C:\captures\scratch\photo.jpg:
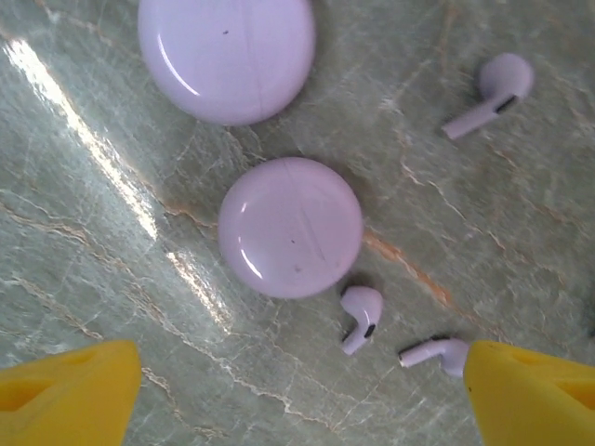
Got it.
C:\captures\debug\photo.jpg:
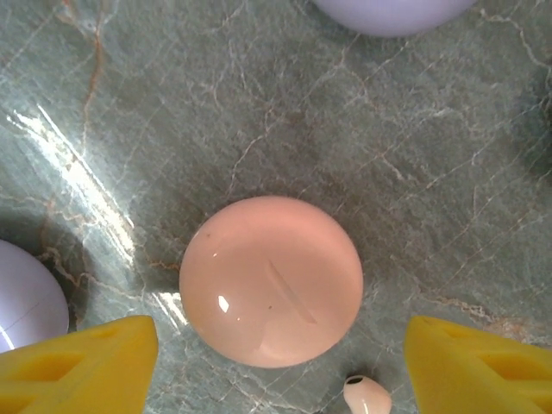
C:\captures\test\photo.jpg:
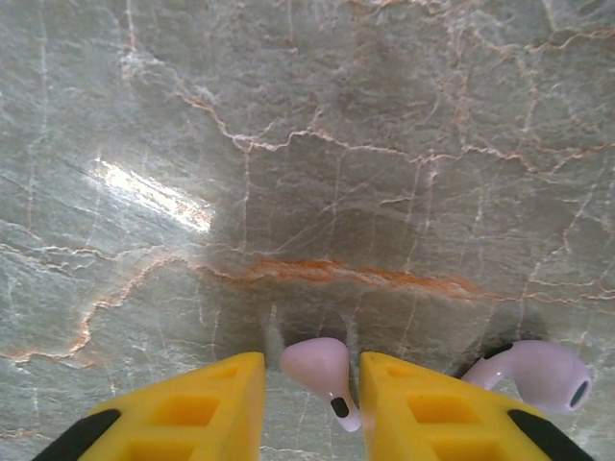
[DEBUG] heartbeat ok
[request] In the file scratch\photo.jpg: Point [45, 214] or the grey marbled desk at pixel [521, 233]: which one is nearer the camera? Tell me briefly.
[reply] Point [45, 214] is nearer the lens.
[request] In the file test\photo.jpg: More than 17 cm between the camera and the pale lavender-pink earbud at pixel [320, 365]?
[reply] No.
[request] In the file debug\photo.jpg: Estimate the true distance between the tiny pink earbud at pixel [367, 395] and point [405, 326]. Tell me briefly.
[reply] About 2.6 cm, straight-line.
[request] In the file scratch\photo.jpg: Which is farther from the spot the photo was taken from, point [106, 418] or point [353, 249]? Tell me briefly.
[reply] The more distant is point [353, 249].
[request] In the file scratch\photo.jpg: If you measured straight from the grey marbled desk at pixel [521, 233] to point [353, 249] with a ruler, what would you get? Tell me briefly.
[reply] Around 7.8 cm.
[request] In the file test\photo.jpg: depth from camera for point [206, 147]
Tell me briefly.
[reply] 7.7 cm, roughly.
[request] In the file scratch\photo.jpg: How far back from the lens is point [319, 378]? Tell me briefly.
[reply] It's roughly 16.1 cm from the lens.
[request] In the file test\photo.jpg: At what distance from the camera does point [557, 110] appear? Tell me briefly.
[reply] Point [557, 110] sits about 7.2 cm away.
